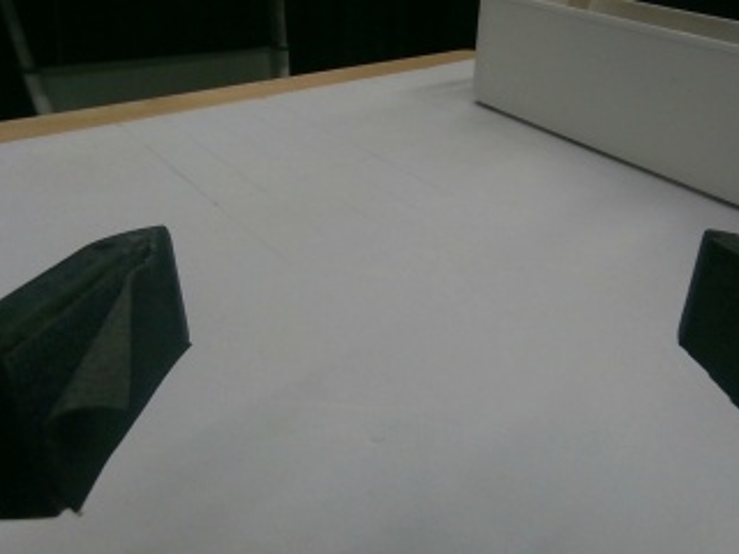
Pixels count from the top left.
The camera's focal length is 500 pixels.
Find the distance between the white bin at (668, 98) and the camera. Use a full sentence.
From the lens, the white bin at (668, 98) is about 32.0 cm away.
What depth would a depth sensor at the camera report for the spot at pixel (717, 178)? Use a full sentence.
The spot at pixel (717, 178) sits 31.8 cm from the camera.
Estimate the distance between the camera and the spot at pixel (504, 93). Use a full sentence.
The camera depth at the spot at pixel (504, 93) is 42.4 cm.
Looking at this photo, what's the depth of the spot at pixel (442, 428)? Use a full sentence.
The photo places the spot at pixel (442, 428) at a depth of 17.8 cm.
